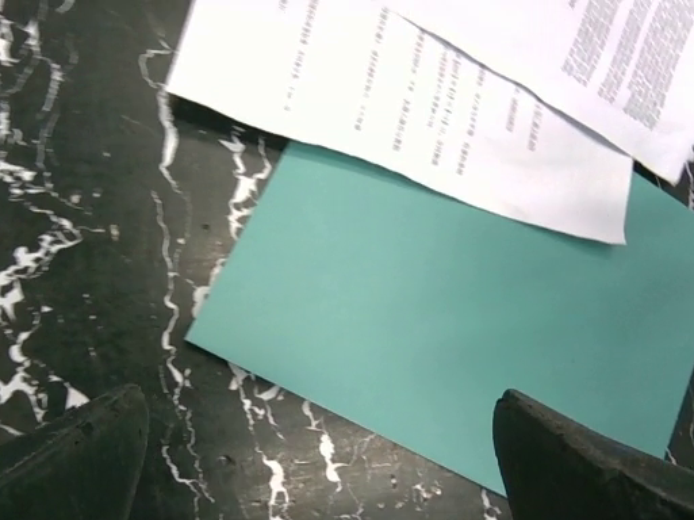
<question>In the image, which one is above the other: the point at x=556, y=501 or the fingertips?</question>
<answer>the fingertips</answer>
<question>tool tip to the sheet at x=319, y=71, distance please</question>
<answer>10.5 inches</answer>
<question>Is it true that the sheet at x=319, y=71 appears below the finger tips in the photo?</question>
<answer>no</answer>
